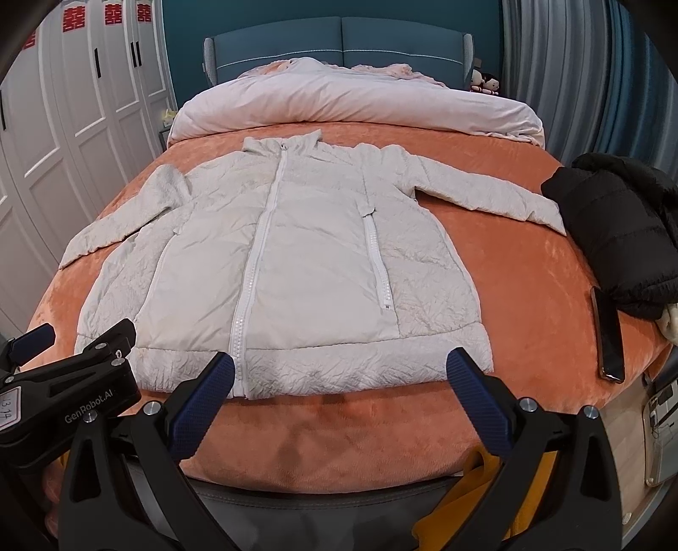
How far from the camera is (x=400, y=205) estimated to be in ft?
1.315

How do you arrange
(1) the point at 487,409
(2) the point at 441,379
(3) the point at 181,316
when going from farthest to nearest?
(3) the point at 181,316 > (2) the point at 441,379 > (1) the point at 487,409

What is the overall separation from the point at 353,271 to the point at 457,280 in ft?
0.398

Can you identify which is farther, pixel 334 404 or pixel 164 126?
pixel 164 126

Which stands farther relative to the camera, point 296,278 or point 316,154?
point 316,154

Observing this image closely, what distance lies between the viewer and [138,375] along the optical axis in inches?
8.14

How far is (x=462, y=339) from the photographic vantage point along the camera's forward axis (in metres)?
0.228

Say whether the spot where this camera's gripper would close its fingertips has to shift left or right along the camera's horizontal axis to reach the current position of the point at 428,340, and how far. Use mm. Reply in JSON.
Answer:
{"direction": "right", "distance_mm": 84}

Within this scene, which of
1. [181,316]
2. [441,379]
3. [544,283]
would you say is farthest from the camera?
[544,283]

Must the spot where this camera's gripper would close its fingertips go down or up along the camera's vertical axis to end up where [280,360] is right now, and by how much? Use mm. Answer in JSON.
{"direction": "down", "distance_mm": 40}

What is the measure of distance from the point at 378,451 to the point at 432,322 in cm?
13.6

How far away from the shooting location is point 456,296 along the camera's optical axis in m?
0.263

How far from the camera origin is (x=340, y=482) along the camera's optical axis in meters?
0.174

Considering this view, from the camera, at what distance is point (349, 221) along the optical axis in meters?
0.360

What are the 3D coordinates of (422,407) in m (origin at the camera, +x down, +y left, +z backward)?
(0.127, -0.080, -0.216)

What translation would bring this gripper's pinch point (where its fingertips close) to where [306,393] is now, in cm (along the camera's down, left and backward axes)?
(6.7, 2.9, -8.0)

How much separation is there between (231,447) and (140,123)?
2.046m

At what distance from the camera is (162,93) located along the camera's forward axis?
133.8 centimetres

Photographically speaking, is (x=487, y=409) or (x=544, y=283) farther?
(x=544, y=283)

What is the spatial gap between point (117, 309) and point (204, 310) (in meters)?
0.156

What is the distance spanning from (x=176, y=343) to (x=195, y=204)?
0.328 m

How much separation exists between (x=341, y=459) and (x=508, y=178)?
72.3cm

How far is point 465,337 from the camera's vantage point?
0.230m

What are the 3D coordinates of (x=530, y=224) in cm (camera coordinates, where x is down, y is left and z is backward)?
(-10.1, -38.6, -41.1)

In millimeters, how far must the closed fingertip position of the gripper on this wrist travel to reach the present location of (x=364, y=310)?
127

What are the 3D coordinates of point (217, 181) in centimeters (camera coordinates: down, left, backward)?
(-21.2, 27.5, -51.8)

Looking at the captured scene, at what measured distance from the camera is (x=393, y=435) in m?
0.201
